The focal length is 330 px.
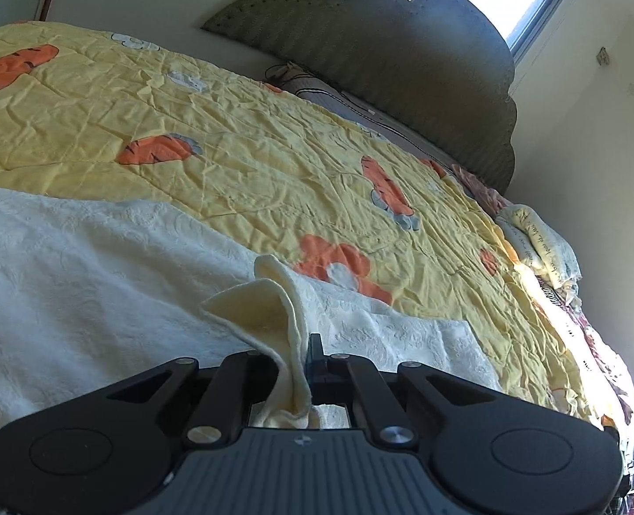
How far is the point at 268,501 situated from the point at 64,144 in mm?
280

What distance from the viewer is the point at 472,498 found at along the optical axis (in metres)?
0.041

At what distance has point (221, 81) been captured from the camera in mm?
493

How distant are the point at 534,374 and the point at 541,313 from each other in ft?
0.665

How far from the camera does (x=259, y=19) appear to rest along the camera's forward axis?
1.029 m

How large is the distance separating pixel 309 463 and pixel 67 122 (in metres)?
0.317

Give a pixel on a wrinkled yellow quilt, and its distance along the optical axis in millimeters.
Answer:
(261, 179), 319 millimeters

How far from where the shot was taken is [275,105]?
0.530 meters

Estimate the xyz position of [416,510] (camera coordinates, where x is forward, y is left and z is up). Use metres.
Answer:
(0.041, -0.017, -0.042)

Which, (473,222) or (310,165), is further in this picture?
(473,222)

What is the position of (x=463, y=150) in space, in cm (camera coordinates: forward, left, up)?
(173.2, -87.2, 63.5)

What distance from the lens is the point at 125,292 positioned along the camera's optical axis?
142mm

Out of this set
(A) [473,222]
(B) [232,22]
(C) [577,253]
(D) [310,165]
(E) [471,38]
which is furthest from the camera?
(C) [577,253]

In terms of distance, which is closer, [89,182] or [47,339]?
[47,339]

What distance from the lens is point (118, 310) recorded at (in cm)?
13.5

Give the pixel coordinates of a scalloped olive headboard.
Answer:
[416, 47]

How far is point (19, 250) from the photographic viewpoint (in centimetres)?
10.7

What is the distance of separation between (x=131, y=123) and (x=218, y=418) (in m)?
0.307

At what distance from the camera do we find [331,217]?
34.0 cm
